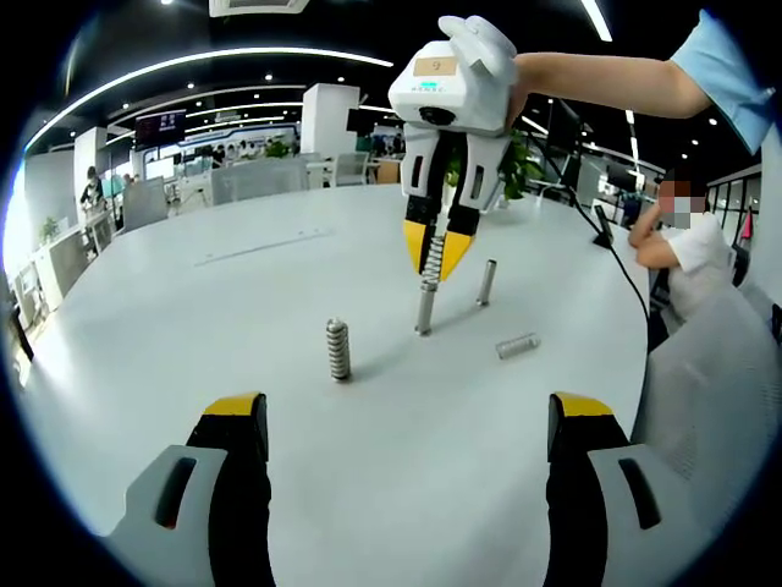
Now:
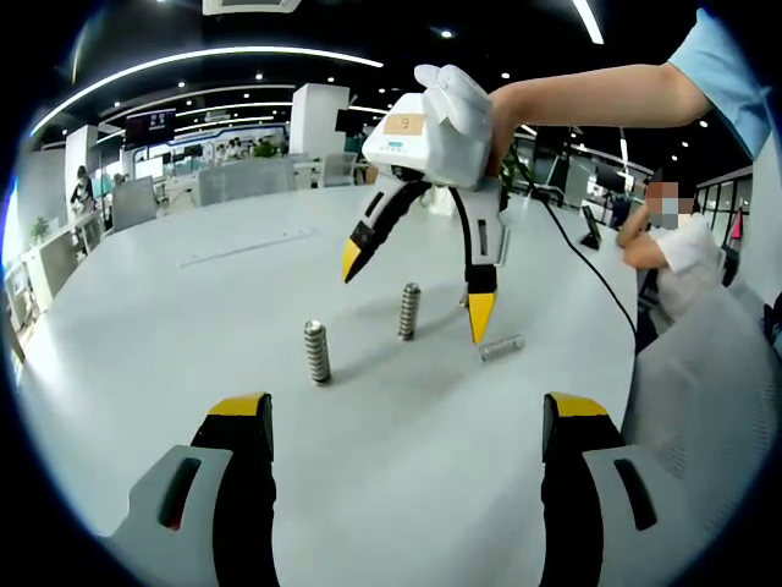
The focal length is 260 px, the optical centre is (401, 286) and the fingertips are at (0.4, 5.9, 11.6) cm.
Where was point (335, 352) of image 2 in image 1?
[355, 350]
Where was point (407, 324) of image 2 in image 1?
[425, 321]
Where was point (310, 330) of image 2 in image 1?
[332, 328]
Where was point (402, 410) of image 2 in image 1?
[418, 408]
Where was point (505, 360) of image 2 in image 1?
[521, 359]
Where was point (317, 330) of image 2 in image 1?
[339, 328]
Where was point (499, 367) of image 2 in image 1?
[514, 365]
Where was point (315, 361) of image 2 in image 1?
[336, 358]
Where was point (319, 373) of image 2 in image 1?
[340, 370]
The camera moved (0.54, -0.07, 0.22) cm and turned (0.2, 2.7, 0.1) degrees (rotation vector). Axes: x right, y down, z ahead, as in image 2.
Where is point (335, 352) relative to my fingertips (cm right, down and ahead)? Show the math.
In image 1: (355, 350)
Lens distortion: small
Corrected for the turn = (355, 350) rotated by (-0.2, -2.7, -0.1) degrees = (342, 352)
Shift in x = 342 - 335 = 7 px, too small to triangulate
Estimated depth ≈ 22.5 cm
Right of the camera ≈ -6.0 cm
Down from the camera ≈ 6.1 cm
From the fingertips = (right, down, depth) - fingertips = (-6.0, 6.1, 22.5) - (0.4, 5.9, 11.6) = (-6.4, 0.2, 10.9) cm
Is that point where the fingertips would close? no
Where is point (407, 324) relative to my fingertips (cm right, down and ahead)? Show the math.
In image 1: (425, 321)
Lens distortion: small
Corrected for the turn = (425, 321) rotated by (-0.2, -2.7, -0.1) degrees = (413, 322)
Shift in x = 413 - 407 = 6 px, too small to triangulate
Estimated depth ≈ 24.5 cm
Right of the camera = (x - centre x) * depth / focal length = (407 - 401) * 24.5 / 260 = 0.6 cm
Down from the camera = (y - centre y) * depth / focal length = (324 - 286) * 24.5 / 260 = 3.6 cm
From the fingertips = (right, down, depth) - fingertips = (0.6, 3.6, 24.5) - (0.4, 5.9, 11.6) = (0.2, -2.3, 12.9) cm
Is that point where the fingertips would close? no
